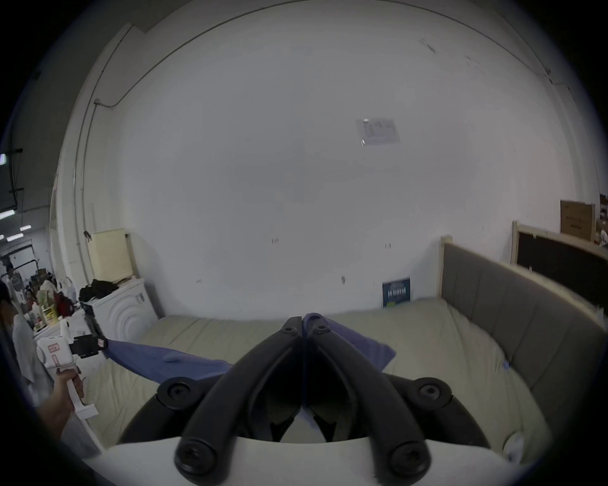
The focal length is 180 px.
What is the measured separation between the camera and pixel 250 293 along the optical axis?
105.6cm

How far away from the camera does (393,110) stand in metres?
0.754

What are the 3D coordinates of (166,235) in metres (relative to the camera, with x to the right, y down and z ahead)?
(-1.042, -0.057, 1.097)

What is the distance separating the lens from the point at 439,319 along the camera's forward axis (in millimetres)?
625

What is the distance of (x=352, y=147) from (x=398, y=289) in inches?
32.81

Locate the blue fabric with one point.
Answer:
(358,345)

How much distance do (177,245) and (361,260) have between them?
123.6 cm

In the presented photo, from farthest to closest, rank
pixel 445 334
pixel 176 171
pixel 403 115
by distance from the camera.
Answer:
pixel 176 171 → pixel 403 115 → pixel 445 334

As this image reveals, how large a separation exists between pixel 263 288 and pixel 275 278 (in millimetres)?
103

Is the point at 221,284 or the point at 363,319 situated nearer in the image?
the point at 363,319

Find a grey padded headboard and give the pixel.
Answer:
(513, 315)

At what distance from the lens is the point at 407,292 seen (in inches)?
36.70

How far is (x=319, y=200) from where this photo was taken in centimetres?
91.2

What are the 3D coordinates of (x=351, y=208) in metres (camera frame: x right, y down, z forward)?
(0.242, -0.180, 0.898)

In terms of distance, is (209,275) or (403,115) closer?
(403,115)

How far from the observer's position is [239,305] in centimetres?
108.4

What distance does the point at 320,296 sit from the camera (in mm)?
1002

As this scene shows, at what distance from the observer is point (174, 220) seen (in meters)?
1.061

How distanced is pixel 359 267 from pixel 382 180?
1.592 ft
